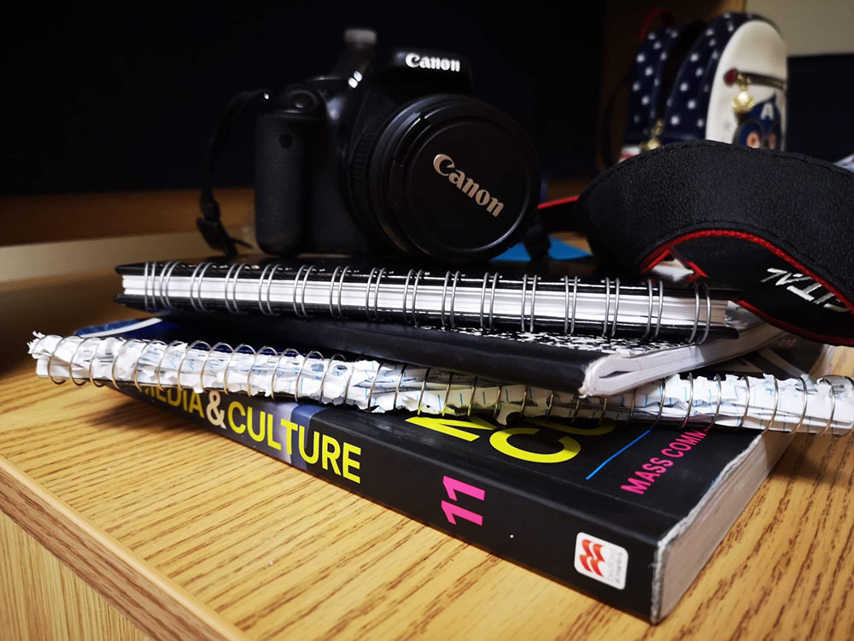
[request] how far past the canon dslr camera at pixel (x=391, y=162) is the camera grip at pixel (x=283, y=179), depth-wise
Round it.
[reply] I'd say 8 centimetres.
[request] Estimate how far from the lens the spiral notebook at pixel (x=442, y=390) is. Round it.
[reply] Roughly 30 centimetres from the viewpoint.
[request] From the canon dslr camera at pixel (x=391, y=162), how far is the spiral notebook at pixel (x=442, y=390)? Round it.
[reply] Estimated: 10 centimetres.
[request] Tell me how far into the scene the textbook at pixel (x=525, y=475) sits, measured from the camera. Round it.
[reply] Around 26 centimetres.
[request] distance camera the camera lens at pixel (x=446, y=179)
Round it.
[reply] Roughly 35 centimetres from the viewpoint.
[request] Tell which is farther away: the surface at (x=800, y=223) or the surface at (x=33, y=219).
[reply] Farther: the surface at (x=33, y=219)
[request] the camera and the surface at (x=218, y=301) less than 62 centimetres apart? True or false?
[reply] True
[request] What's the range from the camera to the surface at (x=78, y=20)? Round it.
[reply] 59 centimetres, roughly.
